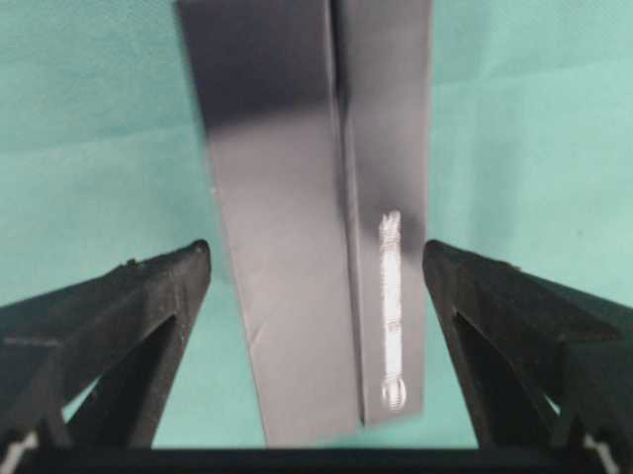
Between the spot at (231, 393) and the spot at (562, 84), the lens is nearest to the spot at (562, 84).
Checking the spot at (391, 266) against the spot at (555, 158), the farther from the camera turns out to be the spot at (555, 158).
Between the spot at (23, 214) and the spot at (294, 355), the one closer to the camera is the spot at (294, 355).
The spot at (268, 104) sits 13.5 cm from the camera.
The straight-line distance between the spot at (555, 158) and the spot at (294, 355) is 15.8 cm.
